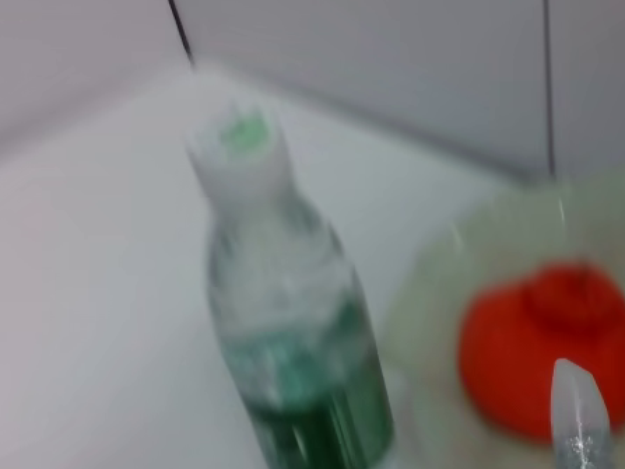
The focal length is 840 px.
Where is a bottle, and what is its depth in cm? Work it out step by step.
Location: (290, 312)
Opposite edges: (213, 318), (355, 276)
Size in the image = √((355 - 213)² + (318 - 276)²) = 148 px
Physical size ≈ 5.5 cm
Depth = focal length · physical size / size in the image = 840 · 5.5 / 148 = 31.2 cm
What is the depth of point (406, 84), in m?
0.592
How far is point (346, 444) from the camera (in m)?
0.342
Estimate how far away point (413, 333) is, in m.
0.394
